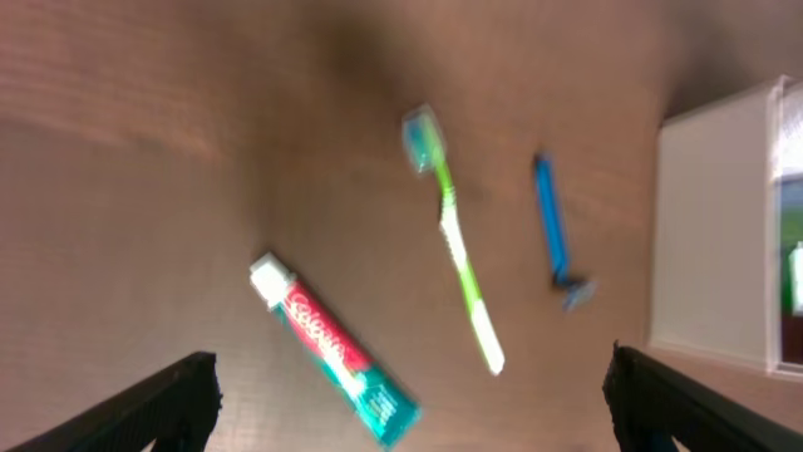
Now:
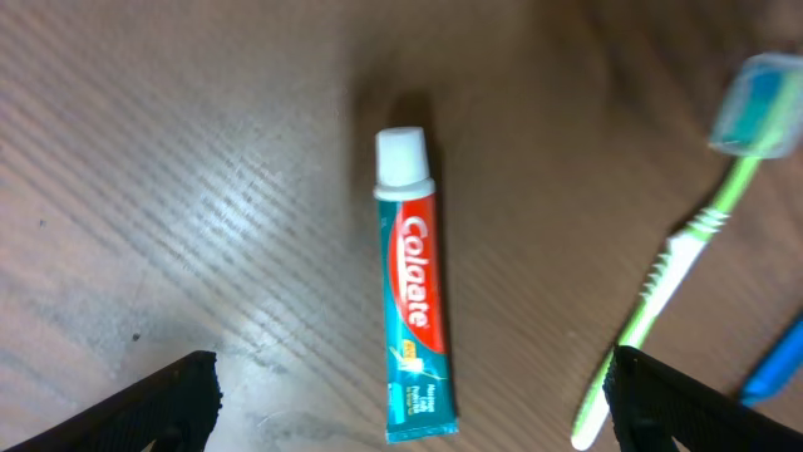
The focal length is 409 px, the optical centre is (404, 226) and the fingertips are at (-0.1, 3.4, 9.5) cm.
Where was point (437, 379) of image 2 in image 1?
[379, 386]
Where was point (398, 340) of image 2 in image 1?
[337, 375]
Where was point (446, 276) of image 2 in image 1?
[338, 316]
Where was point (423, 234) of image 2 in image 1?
[305, 300]
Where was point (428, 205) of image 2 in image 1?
[297, 285]
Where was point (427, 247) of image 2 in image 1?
[312, 306]
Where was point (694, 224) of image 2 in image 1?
[442, 208]
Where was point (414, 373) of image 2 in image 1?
[362, 391]
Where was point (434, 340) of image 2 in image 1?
[357, 359]
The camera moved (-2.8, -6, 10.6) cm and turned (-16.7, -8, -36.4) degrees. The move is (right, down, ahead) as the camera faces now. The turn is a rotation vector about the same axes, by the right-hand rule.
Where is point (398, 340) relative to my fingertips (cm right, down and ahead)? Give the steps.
Match in image 1: (337, 375)
Lens distortion: small
With the camera's turn undone = (337, 375) rotated by (16.7, 8, 36.4) degrees = (358, 209)
Shift in y = 209 - 340 = -131 px
Pixels from centre = 209 - 226 = -17 px
Depth = (focal length * move down - pixels from centre * move ahead) / shift = (409 * (-6) - (-17) * 10.6) / (-131) = (-2454 - (-180.2)) / (-131) = -2273.8 / (-131) = 17.4 cm
Right of the camera = (x - centre x) * depth / focal length = (398 - 404) * 17.4 / 409 = -0.3 cm
Down from the camera = (y - centre y) * depth / focal length = (340 - 226) * 17.4 / 409 = 4.8 cm
Offset = (right, down, depth) - fingertips = (-0.3, 4.8, 17.4) - (-0.1, 3.4, 9.5) = (-0.2, 1.4, 7.9) cm
Would closing now pinch that exact spot? no
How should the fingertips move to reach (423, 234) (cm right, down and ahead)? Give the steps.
Match in image 1: (305, 300)
Lens distortion: small
With the camera's turn undone = (305, 300) rotated by (16.7, 8, 36.4) degrees = (373, 133)
Shift in y = 133 - 234 = -101 px
Pixels from centre = 133 - 226 = -93 px
Depth = (focal length * move down - pixels from centre * move ahead) / shift = (409 * (-6) - (-93) * 10.6) / (-101) = (-2454 - (-985.8)) / (-101) = -1468.2 / (-101) = 14.5 cm
Right of the camera = (x - centre x) * depth / focal length = (423 - 404) * 14.5 / 409 = 0.7 cm
Down from the camera = (y - centre y) * depth / focal length = (234 - 226) * 14.5 / 409 = 0.3 cm
Offset = (right, down, depth) - fingertips = (0.7, 0.3, 14.5) - (-0.1, 3.4, 9.5) = (0.8, -3.1, 5.0) cm
Would closing now pinch that exact spot? no
